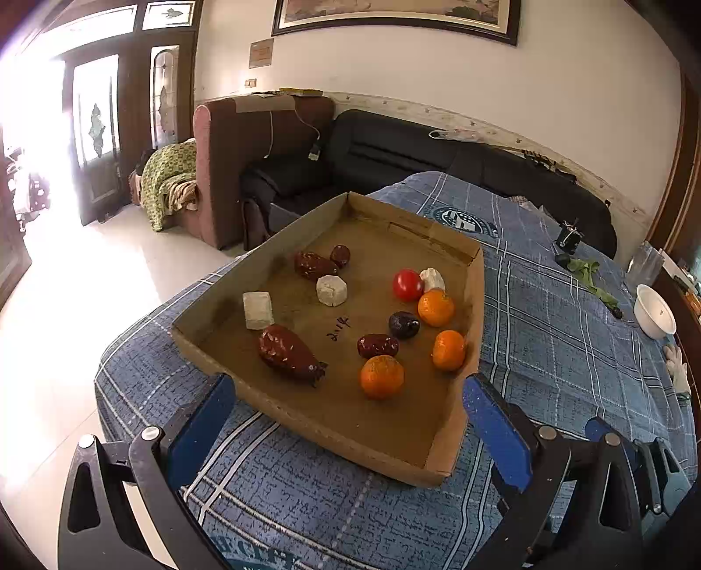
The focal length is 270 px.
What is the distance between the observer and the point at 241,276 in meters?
0.221

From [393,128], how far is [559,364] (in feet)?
4.971

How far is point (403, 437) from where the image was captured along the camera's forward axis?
0.542ft

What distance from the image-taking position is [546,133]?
1.017 m

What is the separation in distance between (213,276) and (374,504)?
0.251 m

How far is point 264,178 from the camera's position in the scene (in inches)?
49.13

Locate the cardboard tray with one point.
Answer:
(456, 443)

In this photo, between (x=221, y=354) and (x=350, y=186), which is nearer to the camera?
(x=221, y=354)

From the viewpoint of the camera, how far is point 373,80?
1383 millimetres

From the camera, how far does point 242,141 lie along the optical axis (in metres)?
1.181

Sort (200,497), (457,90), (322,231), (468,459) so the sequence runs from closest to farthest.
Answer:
(200,497) < (468,459) < (322,231) < (457,90)

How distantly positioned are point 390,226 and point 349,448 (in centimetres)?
30.3

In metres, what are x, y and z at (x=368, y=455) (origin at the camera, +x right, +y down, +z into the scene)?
(0.010, 0.083, 0.122)

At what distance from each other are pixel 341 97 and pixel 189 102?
208.8 centimetres

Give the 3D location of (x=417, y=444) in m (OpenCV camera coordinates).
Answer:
(0.047, 0.104, 0.163)

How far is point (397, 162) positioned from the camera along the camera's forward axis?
1360 mm

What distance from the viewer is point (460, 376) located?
0.191m

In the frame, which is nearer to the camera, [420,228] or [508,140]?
[420,228]
